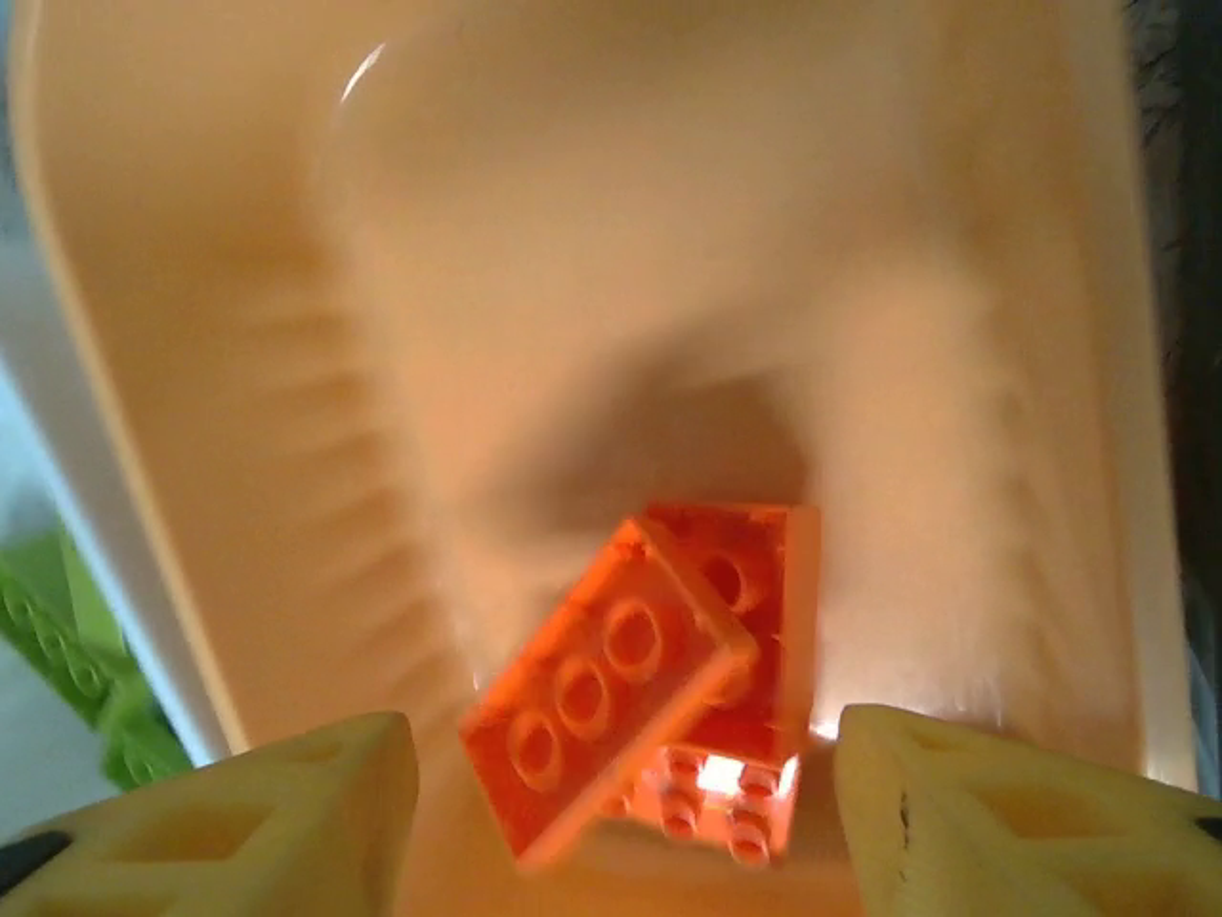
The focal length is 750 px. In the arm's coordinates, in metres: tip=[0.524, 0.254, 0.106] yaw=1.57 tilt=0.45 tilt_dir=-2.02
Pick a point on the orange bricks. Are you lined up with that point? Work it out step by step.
Orange bricks: at (631, 669)
Going straight down, the gripper lands at: (717, 605)
Gap right in the picture ~ -0.014 m
Gap up in the picture ~ -0.013 m
Picture right, in the arm's axes = (cos(yaw), sin(yaw)) = (cos(1.57), sin(1.57)) = (0.001, 1.000)
Picture up, in the arm's axes = (-sin(yaw), cos(yaw)) = (-1.000, 0.001)
Move = gap right * picture right + gap up * picture up = -0.014 * (0.001, 1.000) + (-0.013) * (-1.000, 0.001) = (0.013, -0.014) m
Target = tip + move = (0.524, 0.254) + (0.013, -0.014) = (0.537, 0.240) m
Length of the move = sqrt(0.013**2 + (-0.014)**2) = 0.019 m
Lined up (within 0.02 m)? 0.019 < 0.02, so yes
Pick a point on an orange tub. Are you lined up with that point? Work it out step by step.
Orange tub: at (174, 383)
Going straight down, the gripper lands at: (717, 605)
Gap right in the picture ~ -0.107 m
Gap up in the picture ~ 0.037 m
Picture right, in the arm's axes = (cos(yaw), sin(yaw)) = (cos(1.57), sin(1.57)) = (0.001, 1.000)
Picture up, in the arm's axes = (-sin(yaw), cos(yaw)) = (-1.000, 0.001)
Move = gap right * picture right + gap up * picture up = -0.107 * (0.001, 1.000) + 0.037 * (-1.000, 0.001) = (-0.037, -0.107) m
Target = tip + move = (0.524, 0.254) + (-0.037, -0.107) = (0.487, 0.147) m
Length of the move = sqrt((-0.037)**2 + (-0.107)**2) = 0.113 m
Lined up (within 0.02 m)? 0.113 >= 0.02, so no
